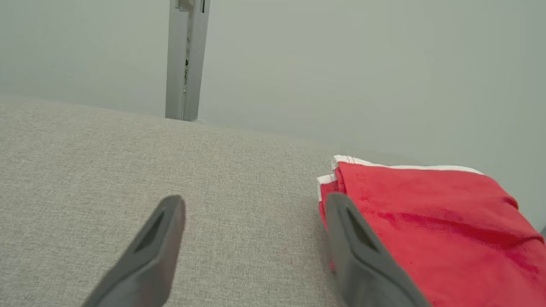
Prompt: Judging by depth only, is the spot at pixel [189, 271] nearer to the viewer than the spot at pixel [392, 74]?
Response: Yes

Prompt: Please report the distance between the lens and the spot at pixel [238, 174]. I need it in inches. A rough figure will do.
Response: 15

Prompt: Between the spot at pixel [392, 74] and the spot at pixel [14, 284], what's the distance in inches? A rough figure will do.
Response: 28

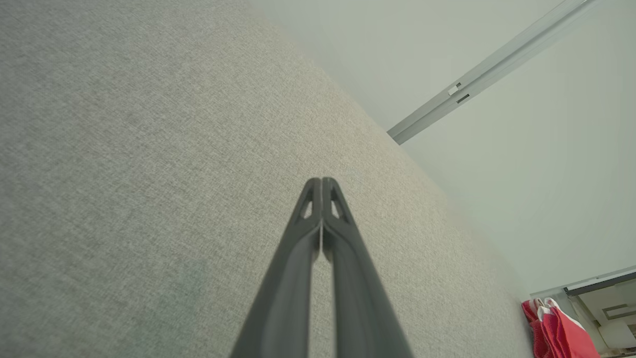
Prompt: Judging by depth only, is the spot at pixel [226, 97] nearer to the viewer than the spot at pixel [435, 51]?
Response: Yes

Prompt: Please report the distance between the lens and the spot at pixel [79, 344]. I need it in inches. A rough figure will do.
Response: 4

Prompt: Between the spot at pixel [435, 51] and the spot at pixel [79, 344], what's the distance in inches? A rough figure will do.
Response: 30

